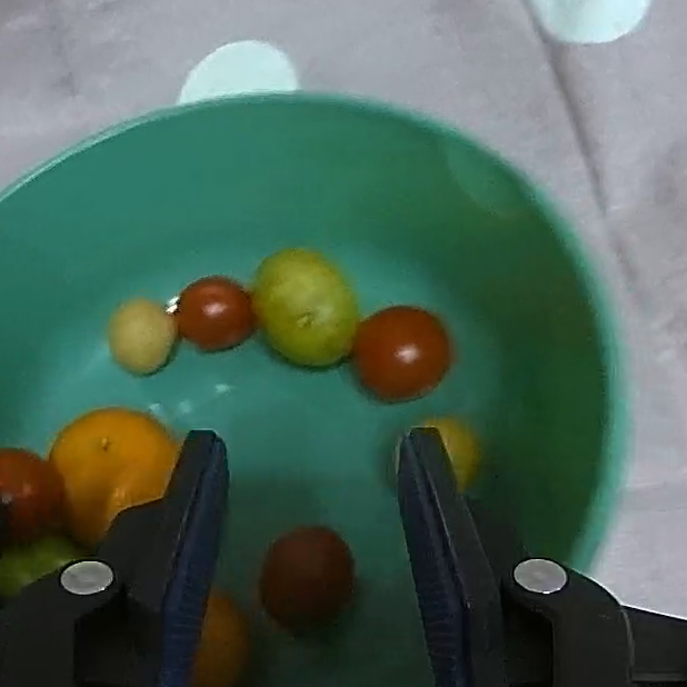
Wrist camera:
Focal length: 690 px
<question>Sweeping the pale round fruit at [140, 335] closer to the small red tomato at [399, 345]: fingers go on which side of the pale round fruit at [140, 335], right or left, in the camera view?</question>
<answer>left</answer>
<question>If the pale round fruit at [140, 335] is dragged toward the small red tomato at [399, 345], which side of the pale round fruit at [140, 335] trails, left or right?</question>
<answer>left</answer>
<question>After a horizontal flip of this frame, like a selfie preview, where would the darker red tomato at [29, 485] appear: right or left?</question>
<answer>right</answer>
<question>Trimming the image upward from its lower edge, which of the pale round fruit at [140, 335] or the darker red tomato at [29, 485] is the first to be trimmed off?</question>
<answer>the darker red tomato</answer>
